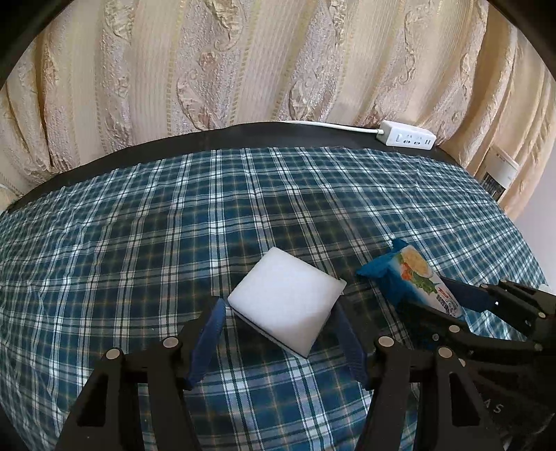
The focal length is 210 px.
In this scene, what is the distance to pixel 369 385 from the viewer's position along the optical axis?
60mm

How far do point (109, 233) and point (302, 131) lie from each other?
0.301 m

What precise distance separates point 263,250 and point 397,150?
0.342 meters

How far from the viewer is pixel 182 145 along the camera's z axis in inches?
10.34

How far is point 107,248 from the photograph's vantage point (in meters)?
0.147

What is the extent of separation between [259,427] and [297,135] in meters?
0.344

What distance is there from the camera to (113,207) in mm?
179

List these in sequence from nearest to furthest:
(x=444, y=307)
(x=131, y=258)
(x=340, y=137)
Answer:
1. (x=444, y=307)
2. (x=131, y=258)
3. (x=340, y=137)

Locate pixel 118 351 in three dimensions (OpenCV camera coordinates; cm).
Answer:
(-6.8, 4.5, 6.2)

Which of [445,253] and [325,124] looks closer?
[445,253]

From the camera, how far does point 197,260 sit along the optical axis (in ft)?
0.494

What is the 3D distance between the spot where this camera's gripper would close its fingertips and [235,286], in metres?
0.032

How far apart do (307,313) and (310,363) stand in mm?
36

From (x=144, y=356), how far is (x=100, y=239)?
0.154m

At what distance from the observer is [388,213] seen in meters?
0.207

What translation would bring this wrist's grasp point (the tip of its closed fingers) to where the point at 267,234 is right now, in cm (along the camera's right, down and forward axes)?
(-1.0, -4.3, 4.2)

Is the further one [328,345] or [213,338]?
[328,345]

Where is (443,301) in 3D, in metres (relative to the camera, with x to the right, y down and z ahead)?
(0.119, 0.042, 0.118)

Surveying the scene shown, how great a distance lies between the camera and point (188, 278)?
0.461 ft

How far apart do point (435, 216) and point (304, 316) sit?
0.749ft

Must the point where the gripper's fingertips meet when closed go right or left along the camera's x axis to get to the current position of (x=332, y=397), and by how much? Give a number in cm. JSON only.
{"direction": "right", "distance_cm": 3.1}

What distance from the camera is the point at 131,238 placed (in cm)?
15.7

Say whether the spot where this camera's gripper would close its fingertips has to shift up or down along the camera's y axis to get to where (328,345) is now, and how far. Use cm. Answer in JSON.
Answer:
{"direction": "down", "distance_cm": 2.8}

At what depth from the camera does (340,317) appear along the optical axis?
0.101 metres

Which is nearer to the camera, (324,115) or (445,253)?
(445,253)

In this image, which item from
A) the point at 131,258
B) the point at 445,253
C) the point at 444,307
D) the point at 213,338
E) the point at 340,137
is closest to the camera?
the point at 213,338

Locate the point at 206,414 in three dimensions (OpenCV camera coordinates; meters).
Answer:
(-0.041, 0.095, 0.086)
